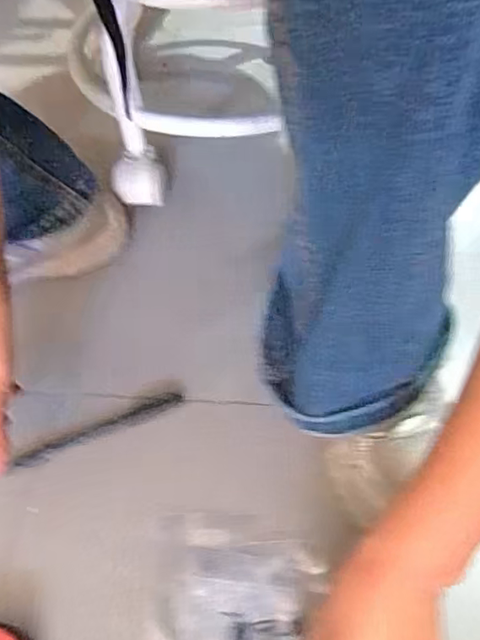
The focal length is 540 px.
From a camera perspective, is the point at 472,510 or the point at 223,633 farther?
the point at 223,633

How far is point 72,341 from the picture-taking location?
1.572ft

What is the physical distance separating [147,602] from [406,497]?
202 millimetres

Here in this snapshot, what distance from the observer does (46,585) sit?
1.222ft

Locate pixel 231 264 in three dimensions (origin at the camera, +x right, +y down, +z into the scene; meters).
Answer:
(-0.007, -0.055, 0.538)

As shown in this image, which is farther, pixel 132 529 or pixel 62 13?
pixel 62 13

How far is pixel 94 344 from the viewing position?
48.7 centimetres

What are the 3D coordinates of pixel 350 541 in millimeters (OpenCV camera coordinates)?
(74, 147, 350)

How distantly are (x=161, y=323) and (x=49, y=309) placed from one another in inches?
3.97

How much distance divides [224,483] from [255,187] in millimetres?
313

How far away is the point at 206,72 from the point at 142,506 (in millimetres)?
564

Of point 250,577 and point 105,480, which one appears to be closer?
point 250,577

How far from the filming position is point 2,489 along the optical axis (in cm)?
40.9

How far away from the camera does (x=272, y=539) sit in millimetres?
374

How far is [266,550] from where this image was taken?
369mm

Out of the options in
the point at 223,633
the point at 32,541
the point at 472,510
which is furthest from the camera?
the point at 32,541

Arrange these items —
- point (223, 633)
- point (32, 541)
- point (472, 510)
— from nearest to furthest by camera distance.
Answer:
point (472, 510) < point (223, 633) < point (32, 541)

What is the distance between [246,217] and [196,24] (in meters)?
0.323

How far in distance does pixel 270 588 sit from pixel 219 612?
0.036 m

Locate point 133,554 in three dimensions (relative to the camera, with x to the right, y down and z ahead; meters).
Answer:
(-0.074, 0.166, 0.383)

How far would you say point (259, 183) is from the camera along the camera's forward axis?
570mm

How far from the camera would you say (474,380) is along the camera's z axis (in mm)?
244

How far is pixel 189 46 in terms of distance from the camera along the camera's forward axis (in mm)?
714
